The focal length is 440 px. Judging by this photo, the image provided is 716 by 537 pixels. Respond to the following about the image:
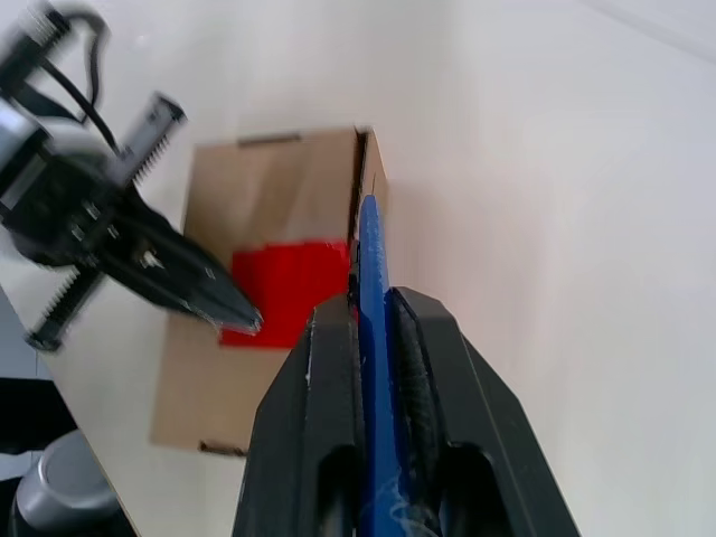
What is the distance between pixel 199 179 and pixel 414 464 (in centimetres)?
18.6

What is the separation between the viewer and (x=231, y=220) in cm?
20.1

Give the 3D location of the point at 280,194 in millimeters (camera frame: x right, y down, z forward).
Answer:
(-31, -33, 196)

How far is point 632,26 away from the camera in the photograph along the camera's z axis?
23.4 centimetres

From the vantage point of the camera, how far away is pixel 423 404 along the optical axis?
64 millimetres

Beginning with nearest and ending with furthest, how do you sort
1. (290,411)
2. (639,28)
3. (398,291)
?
(290,411), (398,291), (639,28)

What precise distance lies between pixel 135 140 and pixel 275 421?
0.163 meters

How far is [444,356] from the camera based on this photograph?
0.068 metres

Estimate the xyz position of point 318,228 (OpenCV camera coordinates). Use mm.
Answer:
(-14, -16, 186)

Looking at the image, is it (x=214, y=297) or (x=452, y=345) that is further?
(x=214, y=297)

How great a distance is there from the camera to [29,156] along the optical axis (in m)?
0.166

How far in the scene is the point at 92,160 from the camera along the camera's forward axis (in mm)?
177

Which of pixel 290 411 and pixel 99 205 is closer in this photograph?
pixel 290 411

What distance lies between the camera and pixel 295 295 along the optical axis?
0.182 m

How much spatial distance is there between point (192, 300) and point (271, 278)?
33 mm

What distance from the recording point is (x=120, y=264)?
17.9 centimetres

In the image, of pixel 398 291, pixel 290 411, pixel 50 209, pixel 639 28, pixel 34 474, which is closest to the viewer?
pixel 290 411

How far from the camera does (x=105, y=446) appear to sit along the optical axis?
0.279 m

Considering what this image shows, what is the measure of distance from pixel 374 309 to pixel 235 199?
14.0cm

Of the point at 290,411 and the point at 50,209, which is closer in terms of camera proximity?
the point at 290,411

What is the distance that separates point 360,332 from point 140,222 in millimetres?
141

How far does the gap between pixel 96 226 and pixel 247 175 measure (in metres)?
0.067

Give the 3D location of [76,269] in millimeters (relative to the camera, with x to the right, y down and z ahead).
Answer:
(-120, 0, 192)
